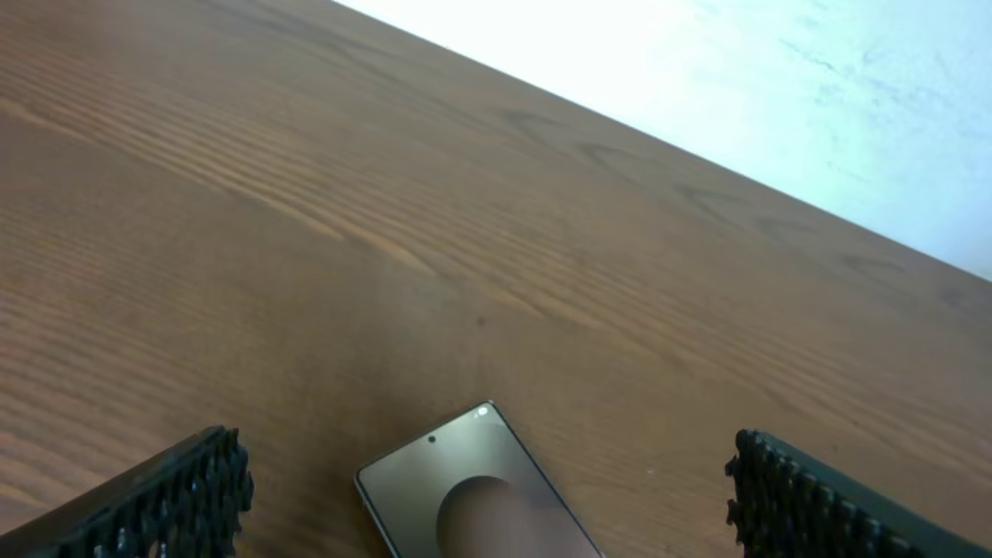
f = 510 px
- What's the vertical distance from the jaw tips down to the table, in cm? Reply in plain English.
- To bring its tips level with the table, the hand must descend 13.8 cm.
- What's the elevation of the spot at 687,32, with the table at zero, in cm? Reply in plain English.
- The spot at 687,32 is 11.4 cm above the table.
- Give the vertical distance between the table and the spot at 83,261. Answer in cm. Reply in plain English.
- Measured up from the table, the spot at 83,261 is at 0.0 cm.
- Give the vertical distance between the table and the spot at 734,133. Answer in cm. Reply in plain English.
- Measured up from the table, the spot at 734,133 is at 4.0 cm.
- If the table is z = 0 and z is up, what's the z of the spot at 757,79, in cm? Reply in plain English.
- Measured up from the table, the spot at 757,79 is at 10.1 cm.
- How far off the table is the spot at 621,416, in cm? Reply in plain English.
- Relative to the table, the height of the spot at 621,416 is 0.0 cm.
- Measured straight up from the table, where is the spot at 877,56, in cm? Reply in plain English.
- Relative to the table, the height of the spot at 877,56 is 16.6 cm.
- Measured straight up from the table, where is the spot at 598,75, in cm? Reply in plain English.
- The spot at 598,75 is 3.9 cm above the table.
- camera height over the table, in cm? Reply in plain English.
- The lens's height over the table is 22.5 cm.
